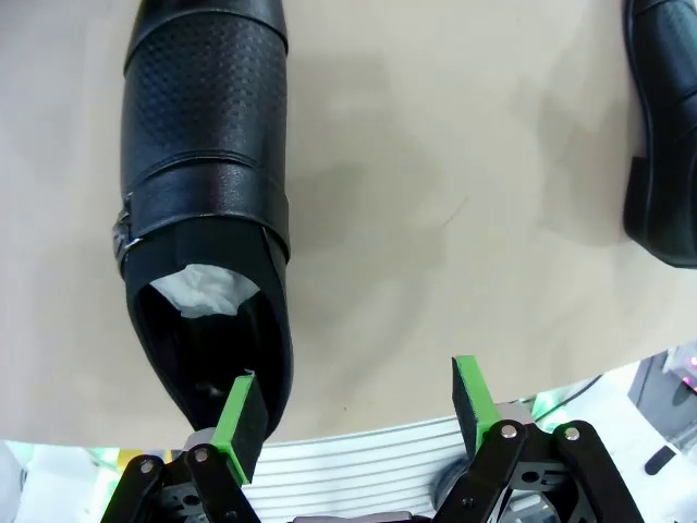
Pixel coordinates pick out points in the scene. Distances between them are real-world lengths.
direct distance pixel (x=549, y=74)–pixel (x=621, y=489) ... 25.5cm.
distance between pixel (x=271, y=274) and pixel (x=255, y=44) ... 10.6cm.
pixel (x=258, y=403) camera distance ... 13.6cm.
pixel (x=549, y=74) depth from viewpoint ... 22.5cm.
viewer distance to pixel (x=621, y=489) ... 6.4cm.
pixel (x=21, y=292) camera depth ... 21.4cm.
camera range to pixel (x=258, y=125) ... 15.8cm.
